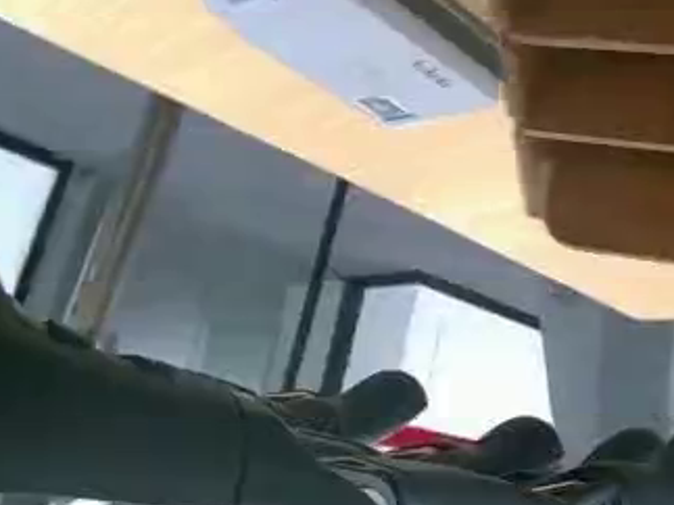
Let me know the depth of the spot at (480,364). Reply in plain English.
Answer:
Roughly 398 cm.
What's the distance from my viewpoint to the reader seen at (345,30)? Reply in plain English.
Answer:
Approximately 39 cm.
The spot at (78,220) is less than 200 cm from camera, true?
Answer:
No
